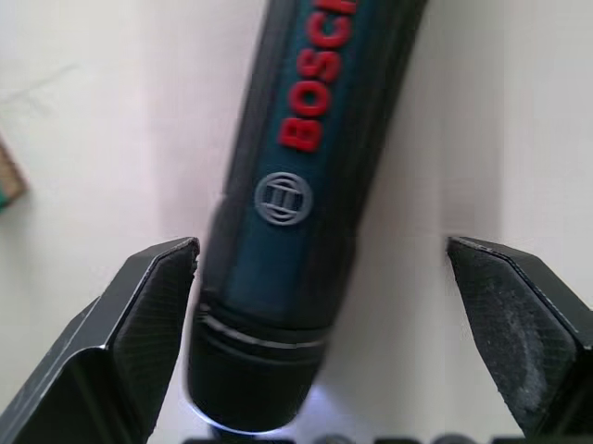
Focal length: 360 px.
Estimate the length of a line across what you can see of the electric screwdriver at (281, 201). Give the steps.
Real size ≈ 3.2 cm
Edge pixels: (225, 186), (357, 223)
Apparent size = sqrt((357 - 225)^2 + (223 - 186)^2) = 137 px
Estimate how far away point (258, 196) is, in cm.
7.9
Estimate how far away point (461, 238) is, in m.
0.101
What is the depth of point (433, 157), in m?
0.100
